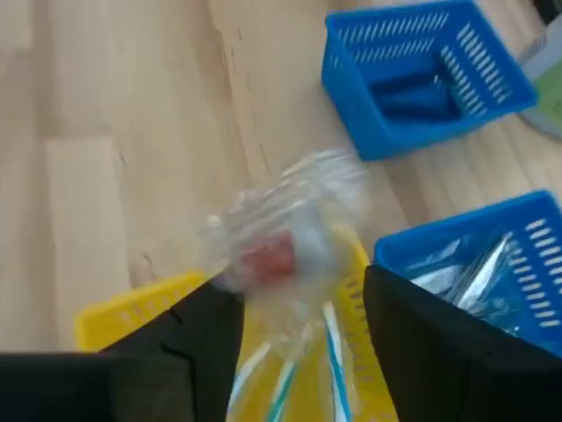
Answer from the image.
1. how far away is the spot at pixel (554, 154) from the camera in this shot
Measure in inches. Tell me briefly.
Somewhere near 14.5 in.
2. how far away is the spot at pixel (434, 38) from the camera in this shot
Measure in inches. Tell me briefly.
Somewhere near 13.7 in.
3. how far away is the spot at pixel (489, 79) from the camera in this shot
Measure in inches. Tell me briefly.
Somewhere near 13.0 in.
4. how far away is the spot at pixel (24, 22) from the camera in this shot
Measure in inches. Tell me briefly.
Somewhere near 11.1 in.
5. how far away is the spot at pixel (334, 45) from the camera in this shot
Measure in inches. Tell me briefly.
Somewhere near 10.8 in.
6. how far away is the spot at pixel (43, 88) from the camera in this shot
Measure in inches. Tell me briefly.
Somewhere near 10.5 in.
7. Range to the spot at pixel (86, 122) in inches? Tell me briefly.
Around 10.4 in.
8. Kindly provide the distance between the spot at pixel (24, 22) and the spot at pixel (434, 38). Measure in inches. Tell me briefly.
They're about 13.4 in apart.
